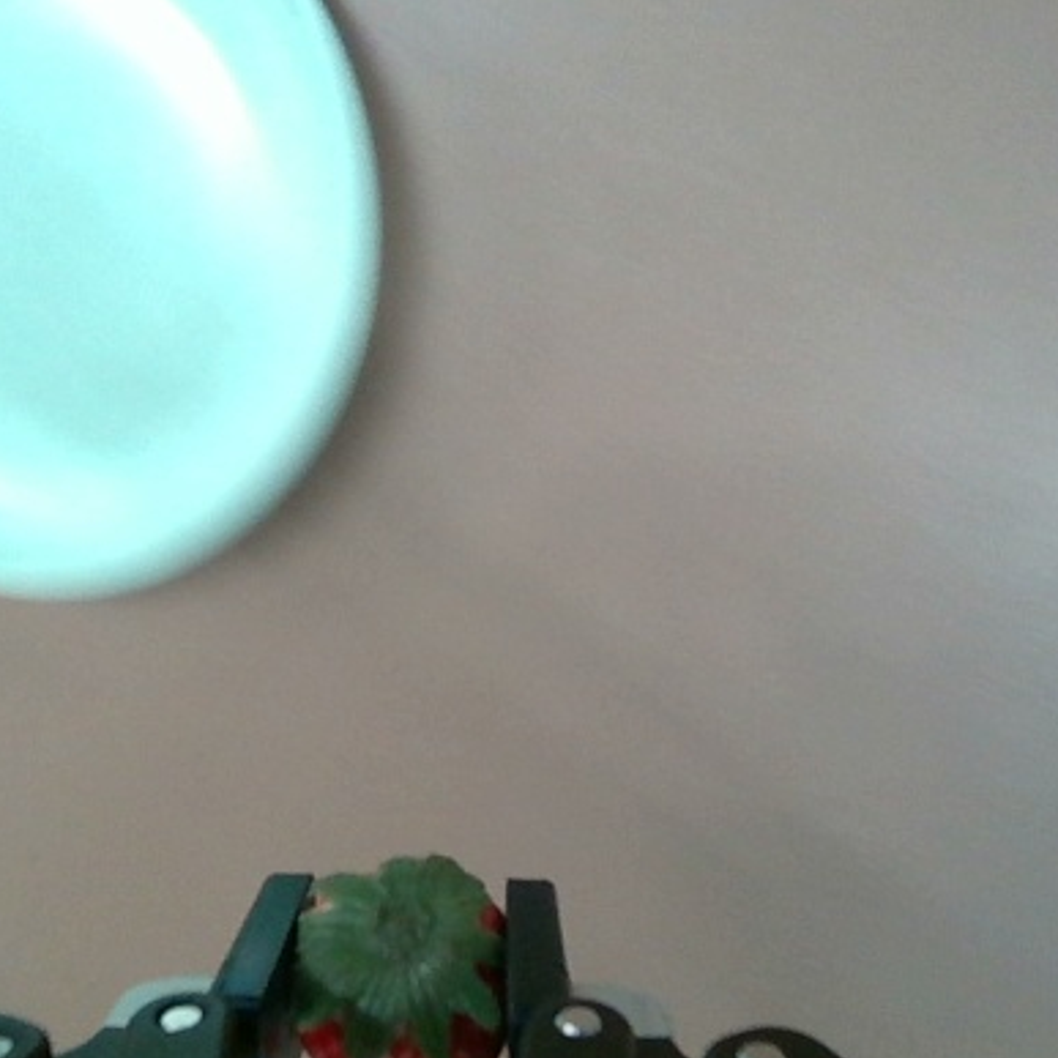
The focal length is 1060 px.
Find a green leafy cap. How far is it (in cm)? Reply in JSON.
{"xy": [397, 980], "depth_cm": 14.0}
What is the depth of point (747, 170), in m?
0.260
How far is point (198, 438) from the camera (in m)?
0.289
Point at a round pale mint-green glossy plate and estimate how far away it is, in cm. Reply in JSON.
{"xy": [1, 241], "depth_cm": 28.7}
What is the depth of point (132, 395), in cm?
29.3
